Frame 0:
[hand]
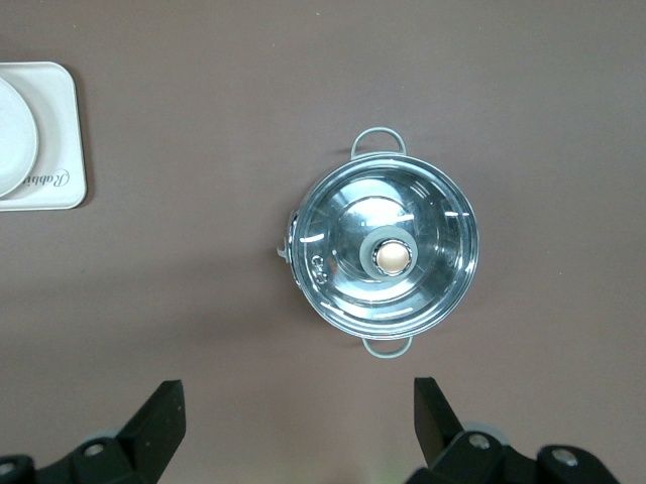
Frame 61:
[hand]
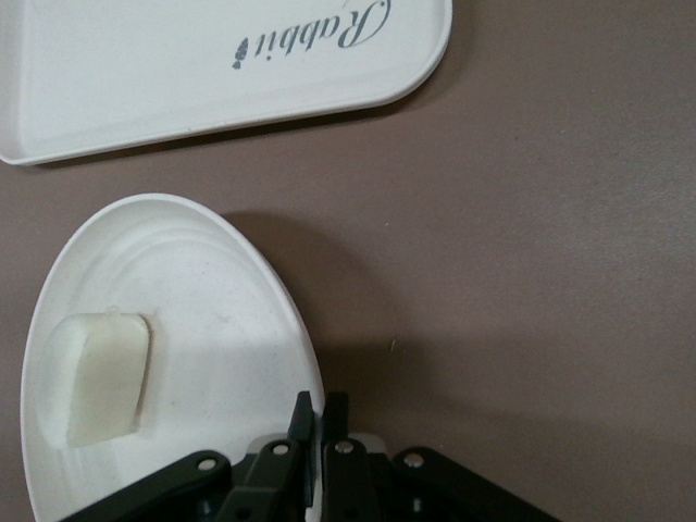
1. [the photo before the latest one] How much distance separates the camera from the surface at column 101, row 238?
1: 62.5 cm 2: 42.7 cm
1
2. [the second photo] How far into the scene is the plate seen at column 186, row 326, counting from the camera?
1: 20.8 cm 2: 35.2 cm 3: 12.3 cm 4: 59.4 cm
1
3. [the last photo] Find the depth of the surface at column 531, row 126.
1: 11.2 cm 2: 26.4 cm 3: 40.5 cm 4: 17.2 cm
4
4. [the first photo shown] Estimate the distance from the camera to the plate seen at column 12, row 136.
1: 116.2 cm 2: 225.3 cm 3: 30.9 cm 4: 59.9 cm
4
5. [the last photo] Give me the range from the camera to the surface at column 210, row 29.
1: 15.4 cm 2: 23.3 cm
2
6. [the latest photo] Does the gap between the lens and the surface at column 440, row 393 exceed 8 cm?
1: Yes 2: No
1
